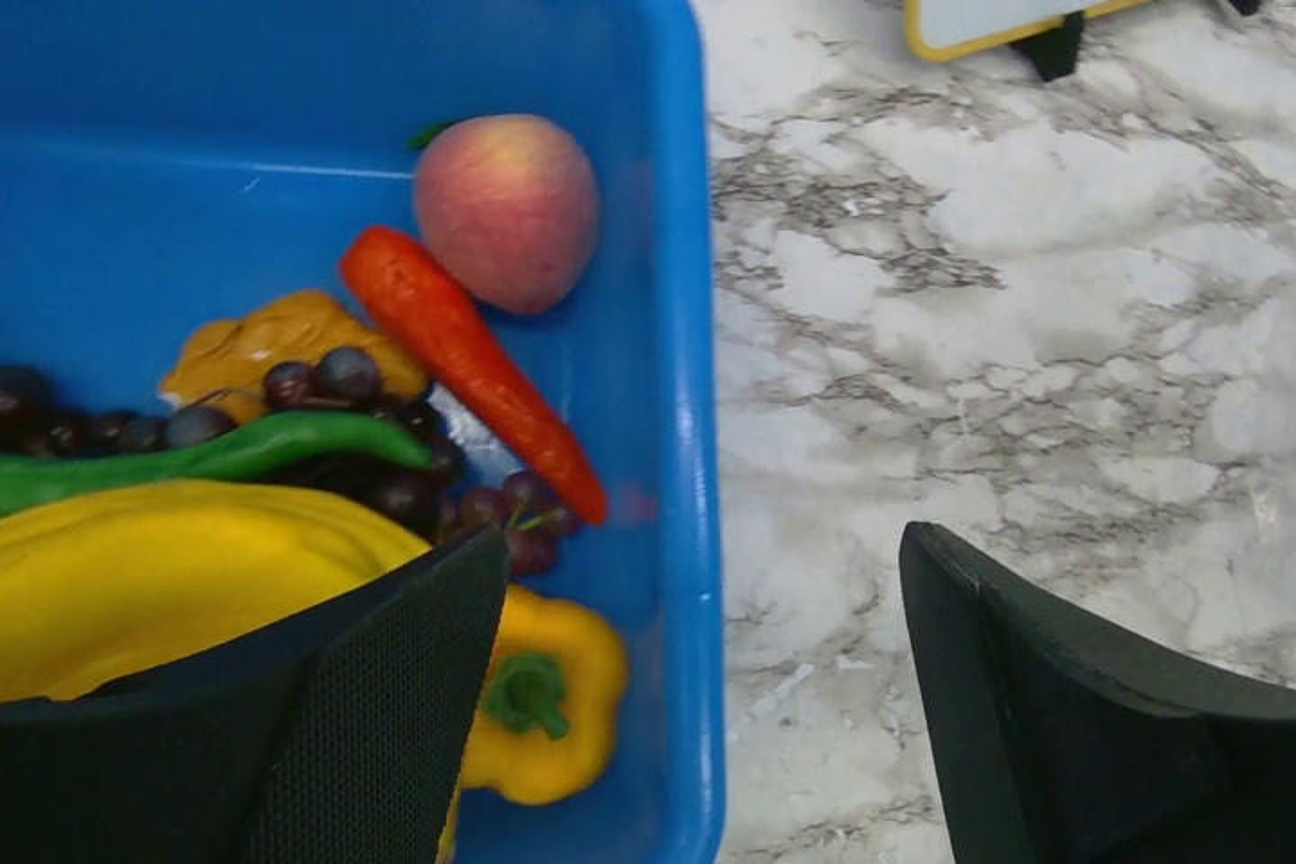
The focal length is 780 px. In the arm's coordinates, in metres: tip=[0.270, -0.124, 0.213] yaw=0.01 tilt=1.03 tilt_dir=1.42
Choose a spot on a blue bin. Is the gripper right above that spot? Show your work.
Blue bin: at (191, 126)
Going straight down, the gripper lands at: (622, 542)
Error right in the image ≈ -0.165 m
Error up in the image ≈ 0.162 m
Image right, in the arm's axes = (cos(yaw), sin(yaw)) = (cos(0.01), sin(0.01)) = (1.000, 0.010)
Image up, in the arm's axes = (-sin(yaw), cos(yaw)) = (-0.010, 1.000)
Move = error right * image right + error up * image up = -0.165 * (1.000, 0.010) + 0.162 * (-0.010, 1.000) = (-0.167, 0.160) m
Goal = tip + move = (0.270, -0.124) + (-0.167, 0.160) = (0.103, 0.036) m
Distance to move = sqrt((-0.167)^2 + 0.160^2) = 0.231 m
Lined up (within 0.02 m)? 0.231 >= 0.02, so no
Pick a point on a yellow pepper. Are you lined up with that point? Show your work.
Yellow pepper: at (557, 679)
Going straight down, the gripper lands at: (622, 542)
Error right in the image ≈ -0.021 m
Error up in the image ≈ -0.046 m
Image right, in the arm's axes = (cos(yaw), sin(yaw)) = (cos(0.01), sin(0.01)) = (1.000, 0.010)
Image up, in the arm's axes = (-sin(yaw), cos(yaw)) = (-0.010, 1.000)
Move = error right * image right + error up * image up = -0.021 * (1.000, 0.010) + (-0.046) * (-0.010, 1.000) = (-0.021, -0.046) m
Goal = tip + move = (0.270, -0.124) + (-0.021, -0.046) = (0.249, -0.170) m
Distance to move = sqrt((-0.021)^2 + (-0.046)^2) = 0.051 m
Lined up (within 0.02 m)? 0.051 >= 0.02, so no
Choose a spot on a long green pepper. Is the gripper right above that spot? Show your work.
Long green pepper: at (17, 481)
Going straight down, the gripper lands at: (622, 542)
Error right in the image ≈ -0.176 m
Error up in the image ≈ 0.017 m
Image right, in the arm's axes = (cos(yaw), sin(yaw)) = (cos(0.01), sin(0.01)) = (1.000, 0.010)
Image up, in the arm's axes = (-sin(yaw), cos(yaw)) = (-0.010, 1.000)
Move = error right * image right + error up * image up = -0.176 * (1.000, 0.010) + 0.017 * (-0.010, 1.000) = (-0.176, 0.015) m
Goal = tip + move = (0.270, -0.124) + (-0.176, 0.015) = (0.094, -0.109) m
Distance to move = sqrt((-0.176)^2 + 0.015^2) = 0.177 m
Lined up (within 0.02 m)? 0.177 >= 0.02, so no
